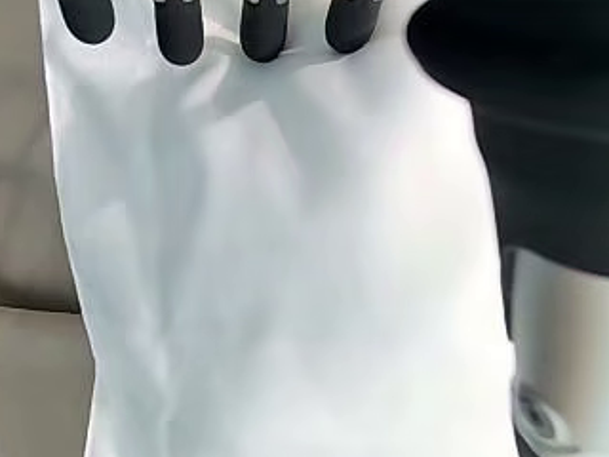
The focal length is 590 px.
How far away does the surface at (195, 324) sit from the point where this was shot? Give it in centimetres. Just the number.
17.1
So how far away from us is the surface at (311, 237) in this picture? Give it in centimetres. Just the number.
15.7
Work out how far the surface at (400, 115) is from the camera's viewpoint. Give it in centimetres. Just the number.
14.6
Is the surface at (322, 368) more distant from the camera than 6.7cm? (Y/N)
Y
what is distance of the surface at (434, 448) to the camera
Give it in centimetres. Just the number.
16.3
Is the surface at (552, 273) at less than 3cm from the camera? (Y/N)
N
